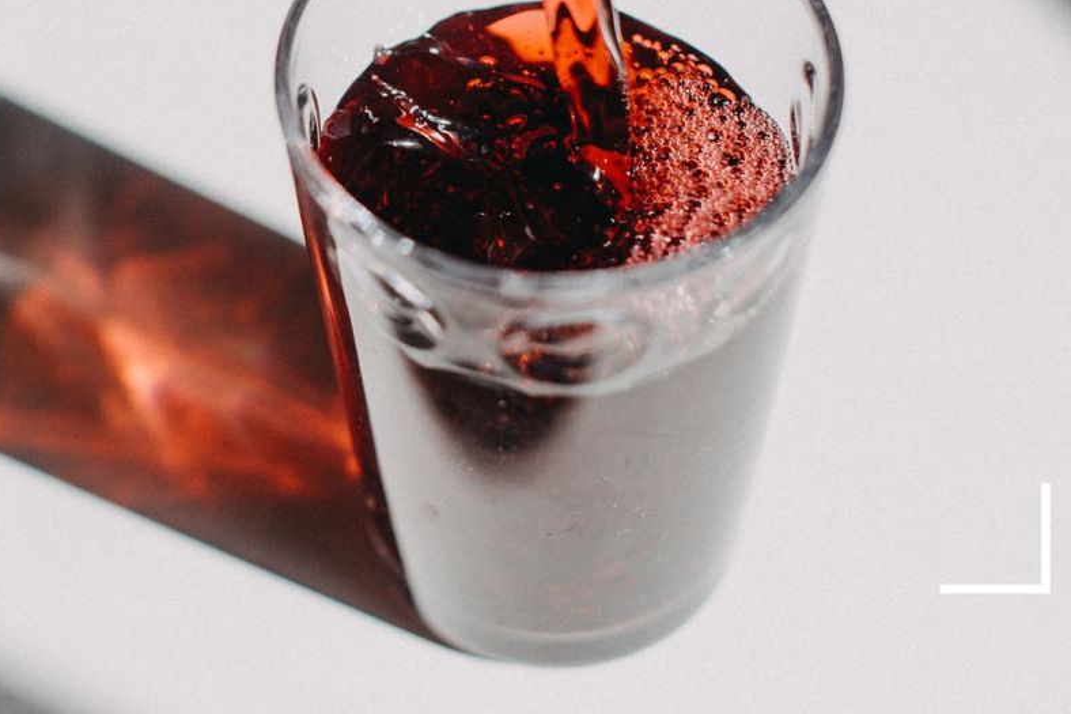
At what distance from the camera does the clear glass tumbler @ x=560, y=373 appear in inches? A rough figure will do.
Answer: 16 inches
